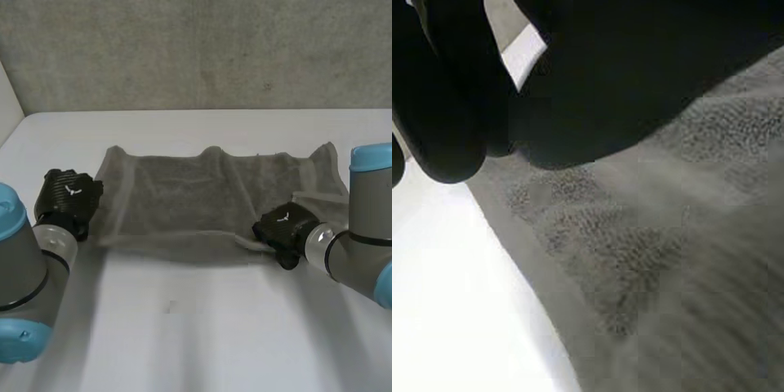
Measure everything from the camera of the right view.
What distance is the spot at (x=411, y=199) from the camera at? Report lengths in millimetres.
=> 562 millimetres.
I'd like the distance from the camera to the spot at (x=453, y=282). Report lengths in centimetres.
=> 39.3 centimetres.
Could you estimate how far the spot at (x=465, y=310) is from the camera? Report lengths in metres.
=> 0.360 metres.
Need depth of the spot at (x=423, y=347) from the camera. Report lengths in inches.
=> 14.4 inches.
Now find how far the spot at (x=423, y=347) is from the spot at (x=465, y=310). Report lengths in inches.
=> 1.7 inches.
